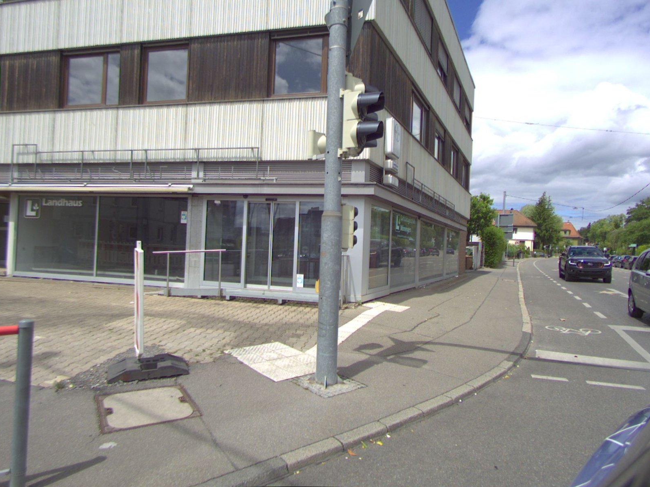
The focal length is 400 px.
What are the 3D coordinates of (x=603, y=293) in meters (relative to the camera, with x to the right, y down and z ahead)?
(9.45, 1.64, 14.49)

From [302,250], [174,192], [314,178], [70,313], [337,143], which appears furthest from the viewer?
[302,250]

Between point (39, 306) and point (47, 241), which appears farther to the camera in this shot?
point (47, 241)

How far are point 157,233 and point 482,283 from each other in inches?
549

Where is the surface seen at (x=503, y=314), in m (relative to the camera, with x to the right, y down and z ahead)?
(3.81, 1.46, 8.95)

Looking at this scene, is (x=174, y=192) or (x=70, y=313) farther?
(x=174, y=192)

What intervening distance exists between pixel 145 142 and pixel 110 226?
6.00 meters

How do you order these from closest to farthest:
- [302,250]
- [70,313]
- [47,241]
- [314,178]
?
[70,313]
[314,178]
[47,241]
[302,250]

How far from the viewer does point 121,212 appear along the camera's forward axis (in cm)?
1509

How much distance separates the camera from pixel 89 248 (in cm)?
1355

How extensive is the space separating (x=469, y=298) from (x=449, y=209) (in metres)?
7.05

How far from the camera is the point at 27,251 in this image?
1110 centimetres

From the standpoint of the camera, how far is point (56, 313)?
6.33 meters

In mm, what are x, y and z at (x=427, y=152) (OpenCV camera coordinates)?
(3395, -2905, 13681)

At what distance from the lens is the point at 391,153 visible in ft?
32.3

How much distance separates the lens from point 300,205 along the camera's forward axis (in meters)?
11.4

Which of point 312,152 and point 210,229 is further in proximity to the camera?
point 210,229

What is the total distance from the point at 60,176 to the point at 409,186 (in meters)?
9.89

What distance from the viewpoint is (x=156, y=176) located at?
9.92 m

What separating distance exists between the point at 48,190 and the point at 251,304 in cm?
636

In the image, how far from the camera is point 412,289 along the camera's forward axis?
12655mm

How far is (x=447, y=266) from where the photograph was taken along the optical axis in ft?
59.8

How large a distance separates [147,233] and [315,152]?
14.4 meters
